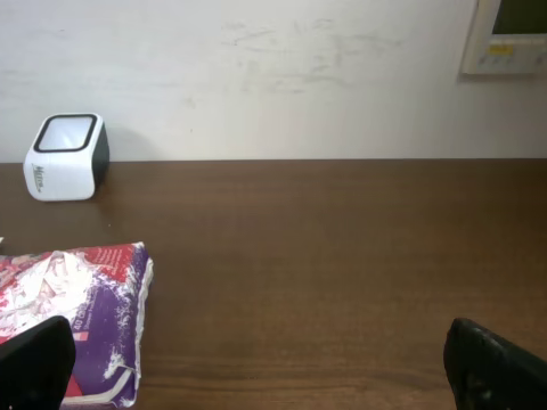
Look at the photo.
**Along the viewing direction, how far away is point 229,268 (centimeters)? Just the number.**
38.4

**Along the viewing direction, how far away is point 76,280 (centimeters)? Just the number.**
26.5

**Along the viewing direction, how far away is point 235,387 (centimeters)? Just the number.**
26.6

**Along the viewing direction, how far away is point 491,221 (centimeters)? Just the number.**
48.0

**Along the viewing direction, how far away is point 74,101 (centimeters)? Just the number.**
56.6

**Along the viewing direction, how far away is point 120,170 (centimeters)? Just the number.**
58.9

